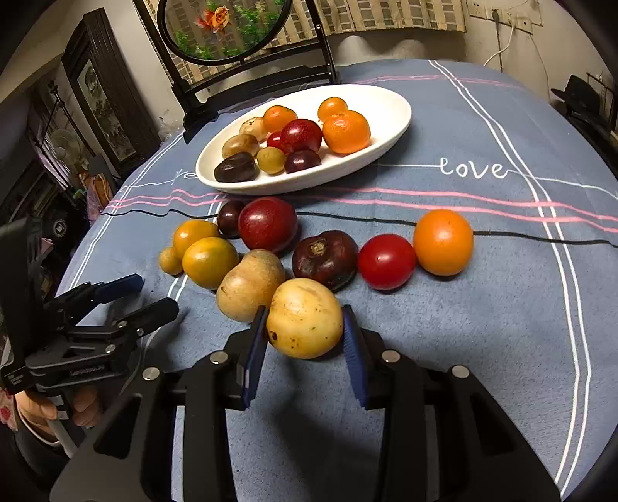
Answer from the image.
Q: i need the depth for the spot at (346, 109)
Reply in plain English.
A: That's 24.2cm.
Q: Locate a red tomato and estimate the distance from the camera (cm). Write 'n/a' for anything that's not in the picture.
A: (386, 262), 11.9cm
Q: depth from camera for the pale yellow-tan fruit near (304, 317)
Reply in plain English. Write 'n/a' for anything that's not in the picture.
A: Its depth is about 10.0cm.
Q: Which is the closer of the two, the spot at (322, 81) or the spot at (354, 56)? Reply in plain English.
A: That's the spot at (322, 81).
Q: Where in the image do you see a white oval plate, and how far from the camera (in cm)? Write 'n/a' for anything that's not in the picture.
A: (390, 116), 22.1cm
